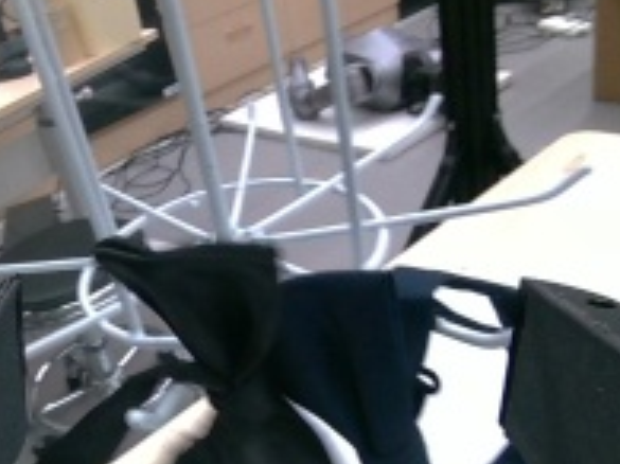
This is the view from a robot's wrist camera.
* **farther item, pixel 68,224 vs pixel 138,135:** Pixel 138,135
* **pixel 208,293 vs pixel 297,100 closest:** Pixel 208,293
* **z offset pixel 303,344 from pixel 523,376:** 2.1 inches
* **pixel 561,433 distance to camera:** 4.0 inches
